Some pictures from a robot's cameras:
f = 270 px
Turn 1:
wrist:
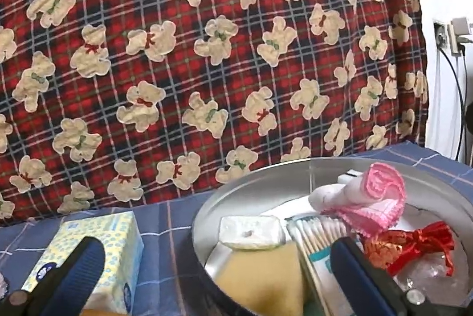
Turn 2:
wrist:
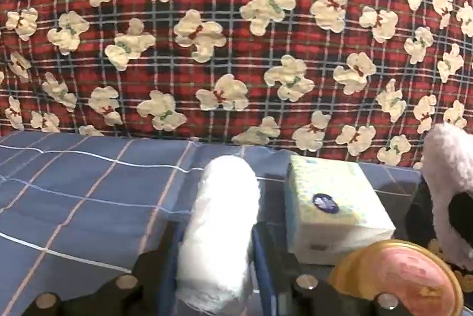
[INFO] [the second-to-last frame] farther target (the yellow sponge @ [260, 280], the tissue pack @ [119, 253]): the tissue pack
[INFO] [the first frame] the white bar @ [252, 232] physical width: 1.1 inches
